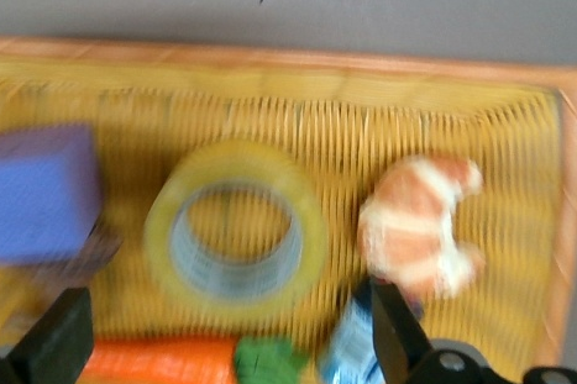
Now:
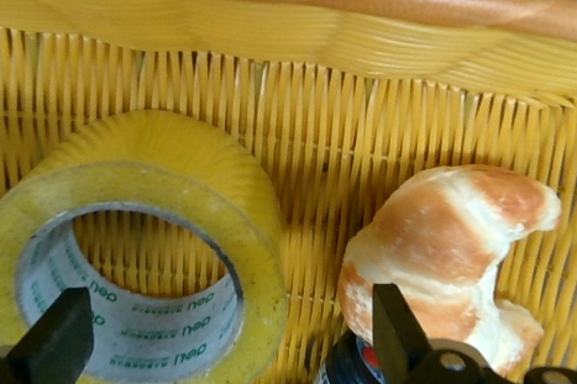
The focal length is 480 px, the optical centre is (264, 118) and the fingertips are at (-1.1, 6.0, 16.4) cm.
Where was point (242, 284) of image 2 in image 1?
[301, 226]
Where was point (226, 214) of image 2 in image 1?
[290, 186]
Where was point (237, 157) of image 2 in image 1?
[290, 159]
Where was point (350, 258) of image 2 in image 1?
[363, 215]
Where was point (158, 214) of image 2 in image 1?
[250, 190]
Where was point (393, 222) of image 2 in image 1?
[386, 189]
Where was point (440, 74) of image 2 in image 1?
[404, 102]
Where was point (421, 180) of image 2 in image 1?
[400, 163]
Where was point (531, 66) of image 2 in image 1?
[448, 93]
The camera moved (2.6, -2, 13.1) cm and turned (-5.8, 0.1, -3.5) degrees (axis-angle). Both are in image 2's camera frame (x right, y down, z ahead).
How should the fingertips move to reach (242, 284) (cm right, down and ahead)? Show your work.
Match in image 1: (301, 226)
Lens distortion: small
Corrected for the turn = (301, 226) rotated by (5.8, -0.1, 3.5) degrees = (294, 178)
Shift in y = 178 - 284 = -106 px
Pixels from centre = 178 - 118 = 60 px
Depth = (focal length * move down - pixels from centre * move ahead) / shift = (480 * (-2) - 60 * 13.1) / (-106) = (-960 - 786) / (-106) = -1746 / (-106) = 16.5 cm
Right of the camera = (x - centre x) * depth / focal length = (242 - 264) * 16.5 / 480 = -0.8 cm
Down from the camera = (y - centre y) * depth / focal length = (284 - 118) * 16.5 / 480 = 5.7 cm
Offset = (right, down, depth) - fingertips = (-0.8, 5.7, 16.5) - (-1.1, 6.0, 16.4) = (0.3, -0.3, 0.1) cm
Between the fingers? yes
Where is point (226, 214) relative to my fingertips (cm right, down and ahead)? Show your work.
Match in image 1: (290, 186)
Lens distortion: small
Corrected for the turn = (290, 186) rotated by (5.8, -0.1, 3.5) degrees = (286, 138)
Shift in y = 138 - 214 = -76 px
Pixels from centre = 138 - 118 = 20 px
Depth = (focal length * move down - pixels from centre * move ahead) / shift = (480 * (-2) - 20 * 13.1) / (-76) = (-960 - 262) / (-76) = -1222 / (-76) = 16.1 cm
Right of the camera = (x - centre x) * depth / focal length = (226 - 264) * 16.1 / 480 = -1.3 cm
Down from the camera = (y - centre y) * depth / focal length = (214 - 118) * 16.1 / 480 = 3.2 cm
Offset = (right, down, depth) - fingertips = (-1.3, 3.2, 16.1) - (-1.1, 6.0, 16.4) = (-0.2, -2.8, -0.3) cm
Between the fingers? no
